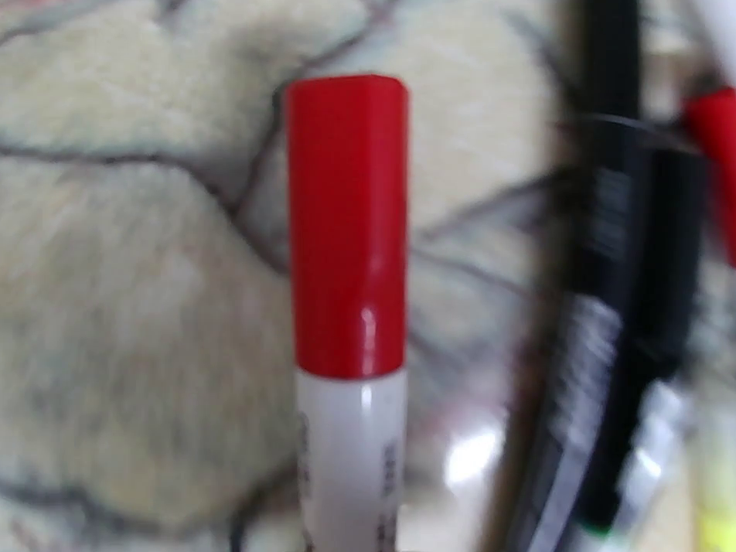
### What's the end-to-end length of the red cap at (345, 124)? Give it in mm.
About 37 mm.

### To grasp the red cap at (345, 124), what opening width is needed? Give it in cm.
I'd say 1.4 cm.

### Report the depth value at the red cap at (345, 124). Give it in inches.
Roughly 2.2 in.

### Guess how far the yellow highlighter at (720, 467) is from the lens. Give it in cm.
It's about 9.7 cm away.

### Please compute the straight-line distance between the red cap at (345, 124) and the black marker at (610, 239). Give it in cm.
Just about 5.0 cm.

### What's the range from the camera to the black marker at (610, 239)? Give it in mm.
Estimated at 78 mm.

